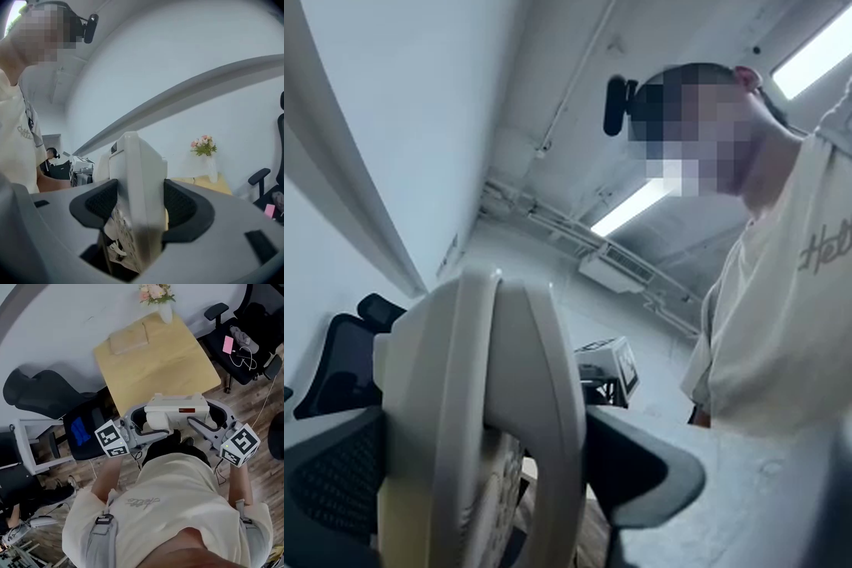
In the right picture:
[request] In this picture, how far from the camera is the telephone @ (473, 369), in feet? Use a full sentence.
[reply] In this image, the depth of the telephone @ (473, 369) is roughly 0.3 ft.
[request] Estimate how far from the lens the spot at pixel (574, 337) is. Give it in feet. Use a full sentence.
[reply] The spot at pixel (574, 337) has a depth from the camera of 11.7 ft.
[request] Depth of the spot at pixel (422, 340) from the viewer, in feet? Use a full sentence.
[reply] The estimated depth of the spot at pixel (422, 340) from the camera is 0.3 ft.
